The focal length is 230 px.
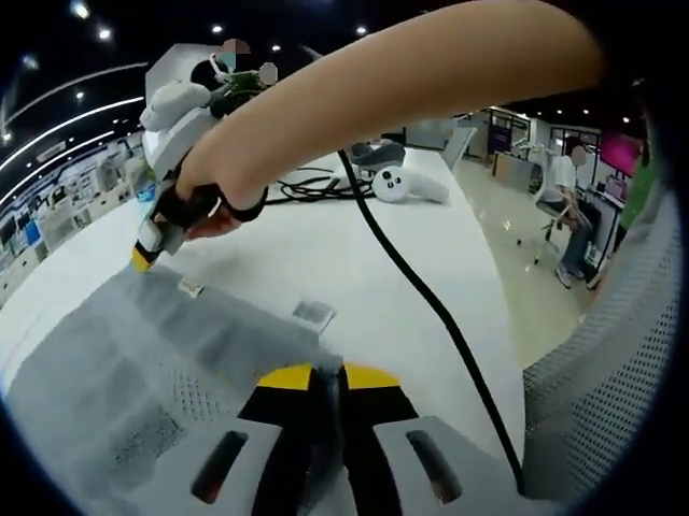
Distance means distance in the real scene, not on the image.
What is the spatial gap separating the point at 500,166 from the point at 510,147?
1.308 meters

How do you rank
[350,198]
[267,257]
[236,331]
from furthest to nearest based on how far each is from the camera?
[350,198] → [267,257] → [236,331]

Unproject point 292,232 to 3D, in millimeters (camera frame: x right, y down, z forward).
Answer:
(-58, -36, 278)

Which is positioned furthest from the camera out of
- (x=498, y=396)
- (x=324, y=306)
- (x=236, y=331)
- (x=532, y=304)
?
(x=532, y=304)

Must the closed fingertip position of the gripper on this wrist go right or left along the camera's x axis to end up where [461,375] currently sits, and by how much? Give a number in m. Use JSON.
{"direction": "right", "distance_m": 0.078}

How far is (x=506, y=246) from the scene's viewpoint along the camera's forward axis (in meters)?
1.956

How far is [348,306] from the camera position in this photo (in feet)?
0.559

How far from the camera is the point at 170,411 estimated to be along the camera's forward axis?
8.6 cm

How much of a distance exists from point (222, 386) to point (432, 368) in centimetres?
12.7

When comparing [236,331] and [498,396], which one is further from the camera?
[236,331]

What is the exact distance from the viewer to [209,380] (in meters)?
0.111

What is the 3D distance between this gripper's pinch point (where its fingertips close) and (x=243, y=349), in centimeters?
6.0

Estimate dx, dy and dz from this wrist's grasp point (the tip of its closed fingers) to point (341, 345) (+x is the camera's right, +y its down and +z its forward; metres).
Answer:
(0.004, 0.003, 0.016)

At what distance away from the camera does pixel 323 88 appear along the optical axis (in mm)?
82

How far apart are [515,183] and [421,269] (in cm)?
563.9

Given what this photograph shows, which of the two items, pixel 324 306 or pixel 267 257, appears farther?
pixel 267 257

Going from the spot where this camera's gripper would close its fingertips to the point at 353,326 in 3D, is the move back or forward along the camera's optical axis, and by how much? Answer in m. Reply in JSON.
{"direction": "forward", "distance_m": 0.030}

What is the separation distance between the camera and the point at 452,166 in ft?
2.504

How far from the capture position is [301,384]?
0.285ft

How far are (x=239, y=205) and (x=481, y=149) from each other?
22.526 ft

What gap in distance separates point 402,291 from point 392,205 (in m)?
0.213

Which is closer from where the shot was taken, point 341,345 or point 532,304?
point 341,345

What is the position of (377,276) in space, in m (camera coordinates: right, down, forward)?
(0.034, 0.013, 0.201)

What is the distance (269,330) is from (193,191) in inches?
4.64

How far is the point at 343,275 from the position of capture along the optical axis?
20.3 cm

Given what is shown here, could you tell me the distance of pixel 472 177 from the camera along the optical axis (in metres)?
3.931

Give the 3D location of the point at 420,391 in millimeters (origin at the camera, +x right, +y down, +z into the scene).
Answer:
(46, 73, 108)
